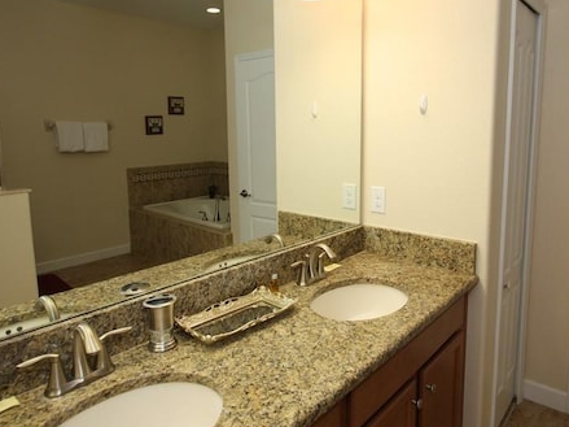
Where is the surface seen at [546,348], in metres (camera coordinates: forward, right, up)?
(2.26, 1.41, -0.72)

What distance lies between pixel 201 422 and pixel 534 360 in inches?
81.7

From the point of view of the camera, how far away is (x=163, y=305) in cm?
113

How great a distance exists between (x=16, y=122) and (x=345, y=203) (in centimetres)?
135

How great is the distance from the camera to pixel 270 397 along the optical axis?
0.92m

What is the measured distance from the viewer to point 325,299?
5.23ft

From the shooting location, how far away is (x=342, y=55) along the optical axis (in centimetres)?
181

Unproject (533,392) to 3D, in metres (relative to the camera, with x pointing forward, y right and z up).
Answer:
(2.33, 1.38, -0.99)

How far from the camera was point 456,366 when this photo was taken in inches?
65.6

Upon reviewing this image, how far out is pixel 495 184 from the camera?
63.3 inches

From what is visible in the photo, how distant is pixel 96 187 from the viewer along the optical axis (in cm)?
115

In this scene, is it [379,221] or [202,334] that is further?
[379,221]

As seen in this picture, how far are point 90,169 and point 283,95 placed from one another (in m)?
0.87

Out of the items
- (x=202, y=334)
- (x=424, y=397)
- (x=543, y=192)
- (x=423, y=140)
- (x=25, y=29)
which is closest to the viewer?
(x=25, y=29)

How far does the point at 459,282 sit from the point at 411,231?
11.7 inches

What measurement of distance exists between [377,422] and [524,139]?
4.95 ft

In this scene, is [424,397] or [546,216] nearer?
[424,397]

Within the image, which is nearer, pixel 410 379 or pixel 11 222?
pixel 11 222

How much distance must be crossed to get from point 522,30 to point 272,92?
1.13 meters

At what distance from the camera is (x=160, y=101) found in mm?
1220

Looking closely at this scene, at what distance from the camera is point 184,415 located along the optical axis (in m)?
1.01

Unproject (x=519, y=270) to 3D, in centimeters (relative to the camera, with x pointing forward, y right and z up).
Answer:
(212, 120, -29)

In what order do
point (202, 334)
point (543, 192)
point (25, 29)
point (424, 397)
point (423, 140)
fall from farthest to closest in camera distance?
point (543, 192)
point (423, 140)
point (424, 397)
point (202, 334)
point (25, 29)
